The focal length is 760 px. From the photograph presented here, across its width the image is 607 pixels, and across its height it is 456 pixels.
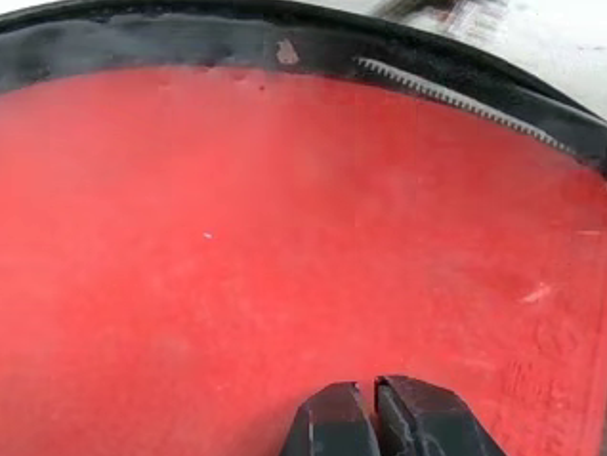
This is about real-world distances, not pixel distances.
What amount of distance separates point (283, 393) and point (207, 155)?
4.9 centimetres

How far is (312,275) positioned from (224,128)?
36mm

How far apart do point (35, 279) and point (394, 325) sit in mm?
56

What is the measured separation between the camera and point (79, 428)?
10.1 cm

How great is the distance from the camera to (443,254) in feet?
0.41

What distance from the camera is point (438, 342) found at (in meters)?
0.11

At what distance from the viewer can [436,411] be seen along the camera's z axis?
8.5cm

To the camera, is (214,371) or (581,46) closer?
(214,371)

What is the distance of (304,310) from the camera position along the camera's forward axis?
0.12 m

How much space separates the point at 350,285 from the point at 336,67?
2.02 inches

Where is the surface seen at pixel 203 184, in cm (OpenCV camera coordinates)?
(-1.7, -0.7, 13.2)

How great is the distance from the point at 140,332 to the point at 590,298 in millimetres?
70

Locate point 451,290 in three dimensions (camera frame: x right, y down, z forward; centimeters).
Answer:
(2.4, 1.0, 12.0)

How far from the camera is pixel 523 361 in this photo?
0.366 feet

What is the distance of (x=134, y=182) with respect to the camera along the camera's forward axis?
13.2 cm

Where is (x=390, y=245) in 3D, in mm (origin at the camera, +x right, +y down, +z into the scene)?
(14, 3, 126)

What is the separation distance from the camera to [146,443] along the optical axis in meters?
0.10

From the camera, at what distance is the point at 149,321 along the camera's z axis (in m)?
0.11

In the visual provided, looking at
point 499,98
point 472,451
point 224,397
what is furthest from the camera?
point 499,98

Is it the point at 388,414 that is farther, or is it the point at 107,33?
the point at 107,33

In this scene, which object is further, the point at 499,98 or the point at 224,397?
the point at 499,98

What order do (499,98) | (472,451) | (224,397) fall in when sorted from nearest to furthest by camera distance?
(472,451) < (224,397) < (499,98)
